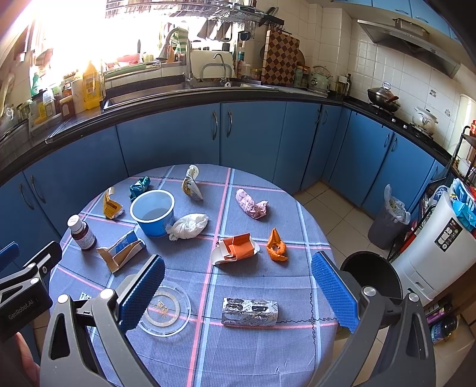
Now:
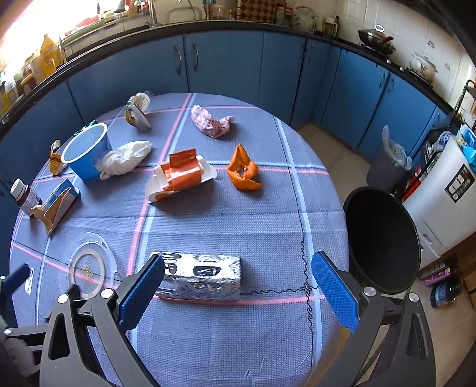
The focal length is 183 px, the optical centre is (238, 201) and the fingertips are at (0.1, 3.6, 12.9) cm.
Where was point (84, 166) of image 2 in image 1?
[154, 227]
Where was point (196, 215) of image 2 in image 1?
[247, 276]
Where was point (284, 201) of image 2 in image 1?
[301, 269]
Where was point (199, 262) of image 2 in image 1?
[254, 304]
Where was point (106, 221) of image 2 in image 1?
[177, 273]
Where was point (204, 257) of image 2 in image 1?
[257, 301]
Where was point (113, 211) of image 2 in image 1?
[182, 266]
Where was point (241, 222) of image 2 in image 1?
[275, 281]
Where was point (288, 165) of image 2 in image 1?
[304, 244]
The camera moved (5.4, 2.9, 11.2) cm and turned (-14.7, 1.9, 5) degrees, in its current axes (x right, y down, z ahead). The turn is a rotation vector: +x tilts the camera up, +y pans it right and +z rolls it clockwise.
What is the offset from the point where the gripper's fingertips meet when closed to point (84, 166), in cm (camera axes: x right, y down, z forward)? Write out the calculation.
In image 1: (154, 227)
Lens distortion: too large to triangulate
Depth ≈ 17.7 cm
Right of the camera ≈ -20.5 cm
Down from the camera ≈ -4.7 cm
Offset = (right, down, depth) - fingertips = (-20.5, -4.7, 17.7) - (0.1, 3.6, 12.9) = (-20.6, -8.3, 4.8) cm
Between the fingers? no
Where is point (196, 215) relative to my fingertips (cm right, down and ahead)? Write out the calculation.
In image 1: (247, 276)
Lens distortion: small
With the camera's turn undone = (247, 276) rotated by (14.7, -1.9, -5) degrees = (245, 225)
Parallax in x = 245 - 196 = 49 px
Pixels from centre = 245 - 238 = 7 px
Depth = (focal length · move right - pixels from centre · move ahead) / parallax = (183 · 5.4 - 7 · 11.2) / 49 = (988.2 - 78.4) / 49 = 909.8 / 49 = 18.6 cm
Right of the camera = (x - centre x) · depth / focal length = (196 - 238) · 18.6 / 183 = -4.3 cm
Down from the camera = (y - centre y) · depth / focal length = (215 - 201) · 18.6 / 183 = 1.4 cm
Offset = (right, down, depth) - fingertips = (-4.3, 1.4, 18.6) - (0.1, 3.6, 12.9) = (-4.4, -2.2, 5.7) cm
Between the fingers? no
